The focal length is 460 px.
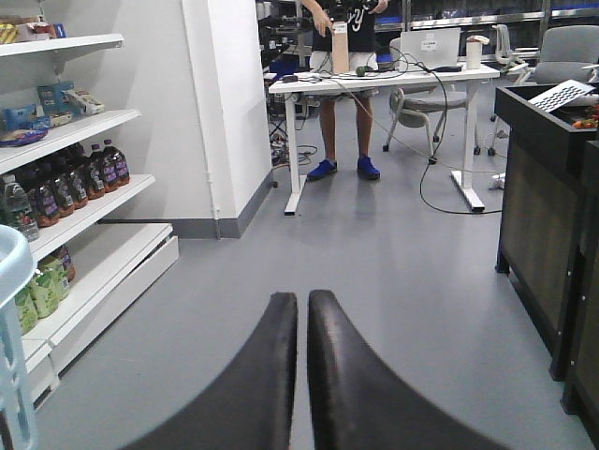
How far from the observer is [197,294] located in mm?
1959

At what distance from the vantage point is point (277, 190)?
3131mm

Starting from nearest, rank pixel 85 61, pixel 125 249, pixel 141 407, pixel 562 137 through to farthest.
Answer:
1. pixel 562 137
2. pixel 141 407
3. pixel 125 249
4. pixel 85 61

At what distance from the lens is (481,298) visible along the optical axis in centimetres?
179.1

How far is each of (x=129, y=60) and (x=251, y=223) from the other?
3.401ft

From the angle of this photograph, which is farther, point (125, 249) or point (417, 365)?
point (125, 249)

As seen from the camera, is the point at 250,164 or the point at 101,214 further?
the point at 250,164

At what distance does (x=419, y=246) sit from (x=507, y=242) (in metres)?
0.468

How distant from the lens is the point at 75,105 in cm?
201.0

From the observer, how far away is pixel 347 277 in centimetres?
201.0

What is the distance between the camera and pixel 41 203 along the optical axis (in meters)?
1.627

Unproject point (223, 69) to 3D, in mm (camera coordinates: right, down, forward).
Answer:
(-362, -685, 2260)

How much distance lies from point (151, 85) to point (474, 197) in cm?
185.4

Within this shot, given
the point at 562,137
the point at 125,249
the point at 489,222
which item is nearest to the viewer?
the point at 562,137

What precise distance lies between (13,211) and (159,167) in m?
0.936

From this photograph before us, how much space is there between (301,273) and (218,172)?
0.700m

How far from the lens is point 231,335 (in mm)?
1689

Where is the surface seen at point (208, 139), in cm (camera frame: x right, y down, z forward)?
(-44.3, -35.4, 229.9)

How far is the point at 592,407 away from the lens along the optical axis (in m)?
1.107

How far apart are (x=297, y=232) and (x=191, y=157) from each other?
0.672m

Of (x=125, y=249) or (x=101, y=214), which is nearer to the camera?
(x=101, y=214)

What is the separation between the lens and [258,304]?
6.091ft

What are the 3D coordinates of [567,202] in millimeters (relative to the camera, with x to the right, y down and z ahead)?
(738, -24, 1277)
